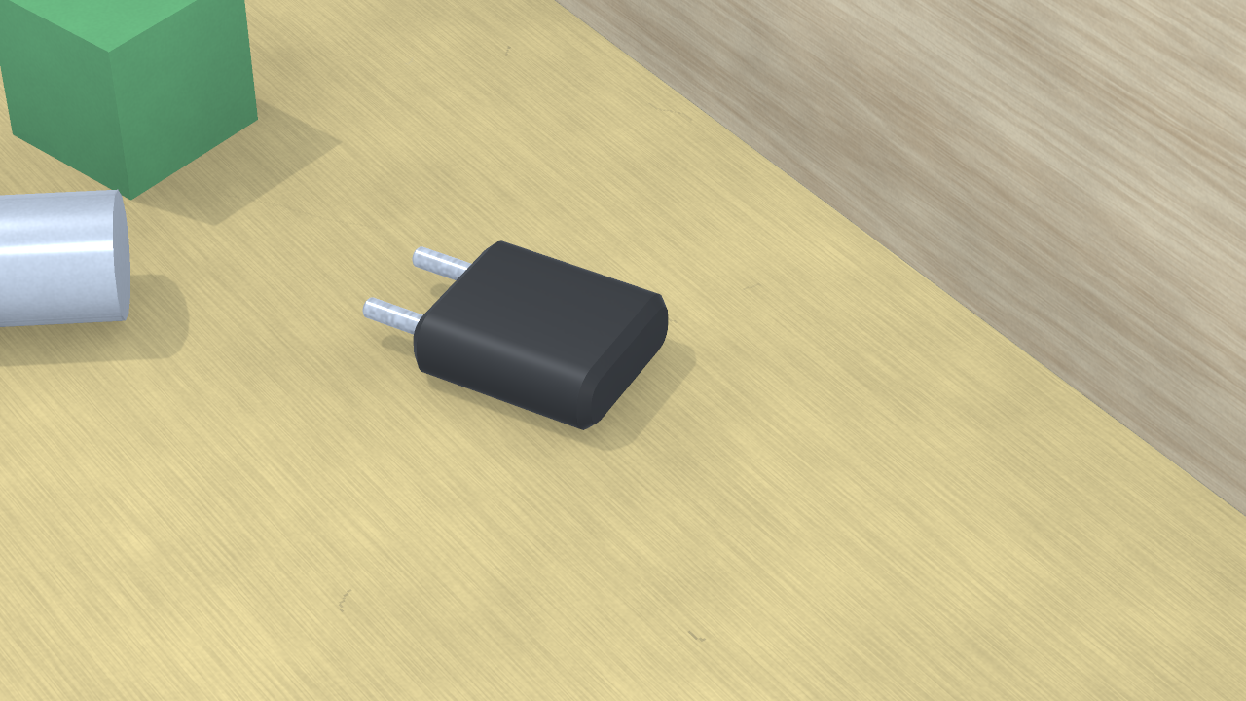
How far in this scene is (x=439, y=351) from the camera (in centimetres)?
56.2

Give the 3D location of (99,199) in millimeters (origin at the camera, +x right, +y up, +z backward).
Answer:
(-106, 31, -575)

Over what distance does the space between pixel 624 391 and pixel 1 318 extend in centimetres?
12.7

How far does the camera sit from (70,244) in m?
0.57

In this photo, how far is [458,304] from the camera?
567 mm

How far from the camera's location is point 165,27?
60.4cm

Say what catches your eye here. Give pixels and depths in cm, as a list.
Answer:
- charger [532, 331]: 56.0 cm

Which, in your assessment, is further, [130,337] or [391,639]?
[130,337]

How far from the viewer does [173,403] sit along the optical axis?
0.57m

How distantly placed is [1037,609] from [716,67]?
205 mm

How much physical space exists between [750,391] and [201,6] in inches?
5.85

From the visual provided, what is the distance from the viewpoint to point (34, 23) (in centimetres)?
60.7

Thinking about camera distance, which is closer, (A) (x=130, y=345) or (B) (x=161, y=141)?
(A) (x=130, y=345)

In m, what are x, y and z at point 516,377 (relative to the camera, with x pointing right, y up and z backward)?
(-0.021, -0.005, -0.555)

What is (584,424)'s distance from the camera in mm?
555

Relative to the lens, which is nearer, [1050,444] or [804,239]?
[1050,444]

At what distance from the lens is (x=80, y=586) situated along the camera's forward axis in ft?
1.73

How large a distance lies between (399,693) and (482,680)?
15mm
